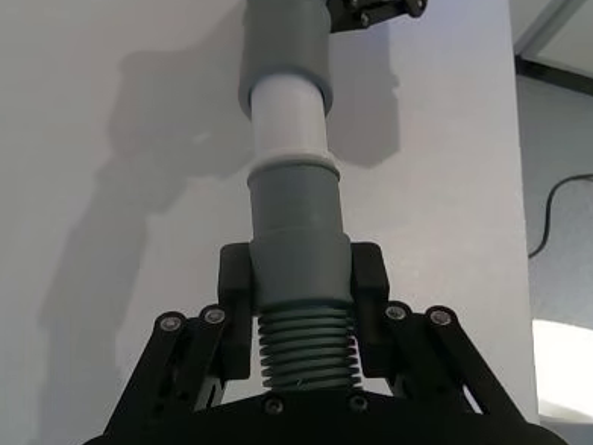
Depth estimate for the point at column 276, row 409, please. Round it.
Approx. 13 centimeters
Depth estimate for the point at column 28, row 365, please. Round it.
Approx. 24 centimeters
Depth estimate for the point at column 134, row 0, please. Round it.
Approx. 35 centimeters
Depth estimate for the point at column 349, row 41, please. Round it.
Approx. 39 centimeters
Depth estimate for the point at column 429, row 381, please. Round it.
Approx. 14 centimeters
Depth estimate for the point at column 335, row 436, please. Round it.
Approx. 12 centimeters
